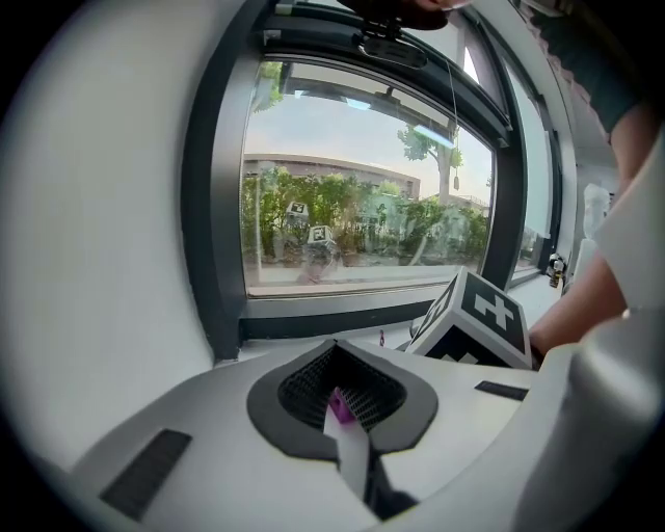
Depth estimate for the spot at x=357, y=222, please. Report lengths in inches. Answer: approximately 14.2 inches
The spot at x=239, y=329 or the spot at x=297, y=361, farther from camera? Answer: the spot at x=239, y=329
distance camera the spot at x=235, y=362
Report lengths in inches. Answer: approximately 8.4 inches
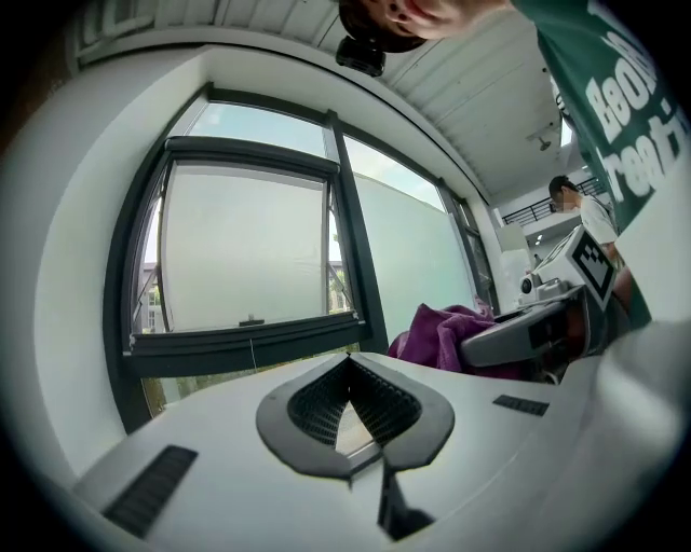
Depth estimate for the spot at x=475, y=224, please. Report lengths in inches. Answer: approximately 87.9 inches
The spot at x=443, y=289 or the spot at x=489, y=220, farther from camera? Answer: the spot at x=489, y=220
distance camera the spot at x=353, y=205
Report lengths in inches. Answer: approximately 29.6 inches
